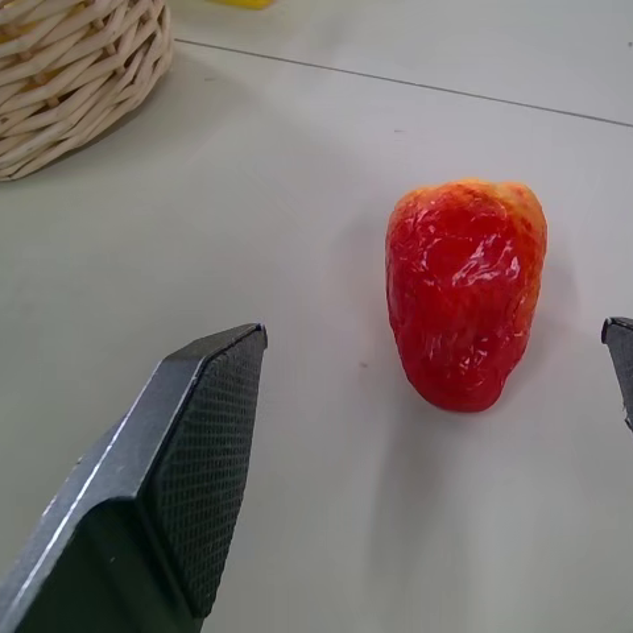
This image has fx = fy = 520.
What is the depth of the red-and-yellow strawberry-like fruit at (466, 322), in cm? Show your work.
Real size ≈ 7.2 cm
Edge pixels: (466, 180), (466, 410)
Apparent size = 410 - 180 = 230 px
Distance = focal length · real size / apparent size = 520 · 7.2 / 230 = 16.3 cm
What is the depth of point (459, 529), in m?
0.138
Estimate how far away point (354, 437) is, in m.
0.153
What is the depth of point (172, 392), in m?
0.068
